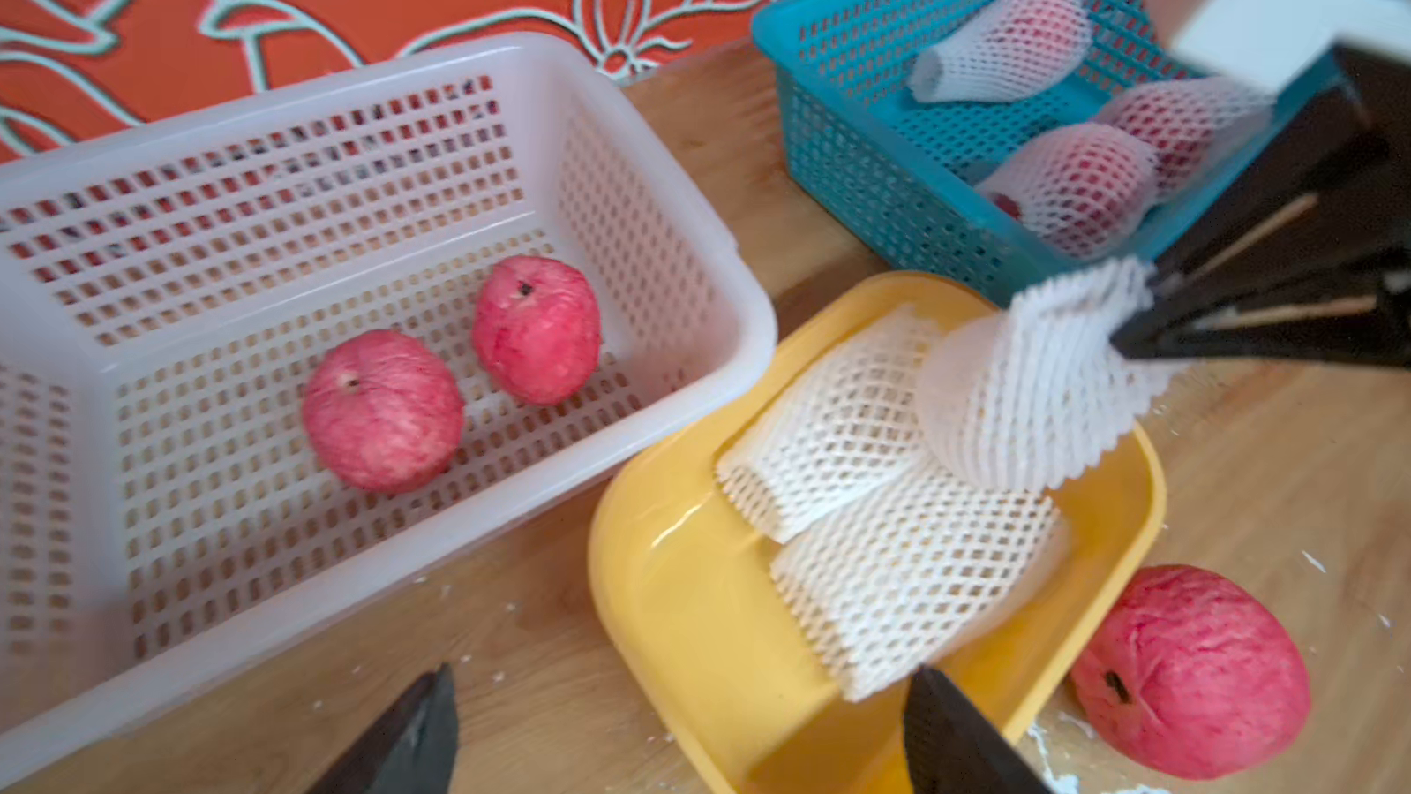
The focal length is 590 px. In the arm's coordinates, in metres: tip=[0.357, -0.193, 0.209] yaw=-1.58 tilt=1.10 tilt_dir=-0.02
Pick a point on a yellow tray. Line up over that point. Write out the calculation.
Yellow tray: pixel (703, 659)
Where the gripper would land: (666, 775)
Error right in the image ≈ 0.017 m
Error up in the image ≈ 0.041 m
Image right, in the arm's axes = (cos(yaw), sin(yaw)) = (cos(-1.58), sin(-1.58)) = (-0.009, -1.000)
Image up, in the arm's axes = (-sin(yaw), cos(yaw)) = (1.000, -0.009)
Move = error right × image right + error up × image up = 0.017 × (-0.009, -1.000) + 0.041 × (1.000, -0.009) = (0.041, -0.017) m
Goal = tip + move = (0.357, -0.193) + (0.041, -0.017) = (0.398, -0.210) m
Distance to move = √(0.041² + (-0.017)²) = 0.044 m
Lined up to begin with (within 0.02 m)? 0.044 ≥ 0.02, so no
